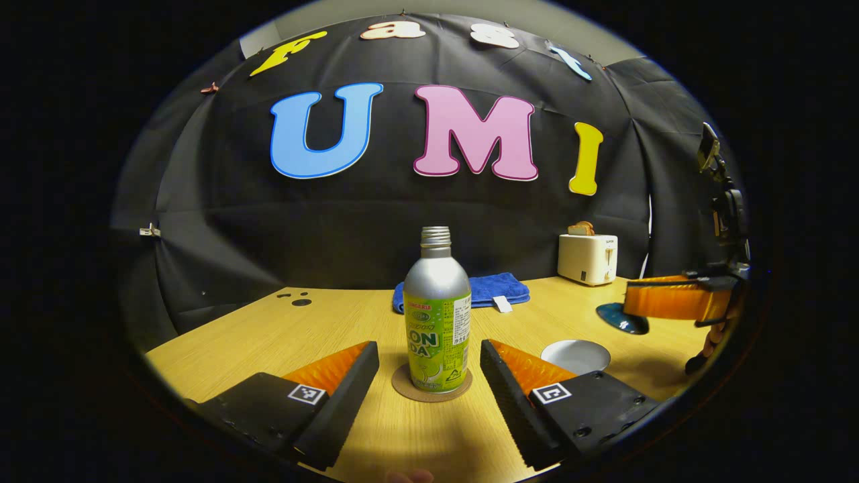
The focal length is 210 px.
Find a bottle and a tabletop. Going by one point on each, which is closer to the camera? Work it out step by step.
Bottle: pixel (437, 315), depth ≈ 16.0 cm
Tabletop: pixel (268, 335), depth ≈ 24.8 cm
Comparison: 16.0 < 24.8
Closer: bottle
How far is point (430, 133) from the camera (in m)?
0.473
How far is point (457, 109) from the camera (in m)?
0.461
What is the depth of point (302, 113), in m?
0.409
